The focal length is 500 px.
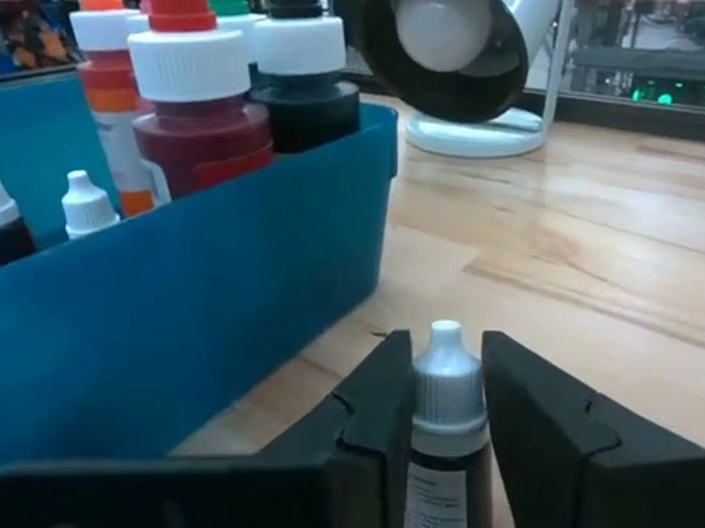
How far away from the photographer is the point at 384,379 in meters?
0.081

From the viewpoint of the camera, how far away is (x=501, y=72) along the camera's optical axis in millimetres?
290

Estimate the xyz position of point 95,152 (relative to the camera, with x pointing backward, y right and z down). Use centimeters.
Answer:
(-26.4, -13.0, -5.7)

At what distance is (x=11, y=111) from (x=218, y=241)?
0.174 metres

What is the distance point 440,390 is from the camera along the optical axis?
0.095 meters

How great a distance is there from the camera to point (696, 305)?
176 mm

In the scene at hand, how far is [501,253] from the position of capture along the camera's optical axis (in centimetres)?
21.9

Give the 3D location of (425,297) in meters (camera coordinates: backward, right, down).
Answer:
(-0.193, 0.029, 0.013)

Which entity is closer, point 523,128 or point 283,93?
point 283,93

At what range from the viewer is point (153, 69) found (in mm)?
120

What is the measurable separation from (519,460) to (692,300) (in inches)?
5.67

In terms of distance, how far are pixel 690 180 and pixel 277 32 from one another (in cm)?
26.2

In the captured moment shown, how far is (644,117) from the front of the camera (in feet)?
1.167

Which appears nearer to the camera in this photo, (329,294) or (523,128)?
(329,294)

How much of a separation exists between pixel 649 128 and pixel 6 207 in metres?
0.400

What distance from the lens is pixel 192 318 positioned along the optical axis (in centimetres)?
12.8

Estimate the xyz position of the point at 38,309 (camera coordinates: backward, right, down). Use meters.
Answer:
(-0.097, -0.058, 0.009)

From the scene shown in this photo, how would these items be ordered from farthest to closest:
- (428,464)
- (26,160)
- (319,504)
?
(26,160) > (428,464) > (319,504)

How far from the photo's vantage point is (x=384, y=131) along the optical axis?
160mm

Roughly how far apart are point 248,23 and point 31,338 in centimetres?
11.7

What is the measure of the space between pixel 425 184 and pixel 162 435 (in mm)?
206

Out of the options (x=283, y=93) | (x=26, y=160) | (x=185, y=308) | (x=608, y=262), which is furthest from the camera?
(x=26, y=160)

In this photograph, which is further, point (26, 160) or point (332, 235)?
point (26, 160)
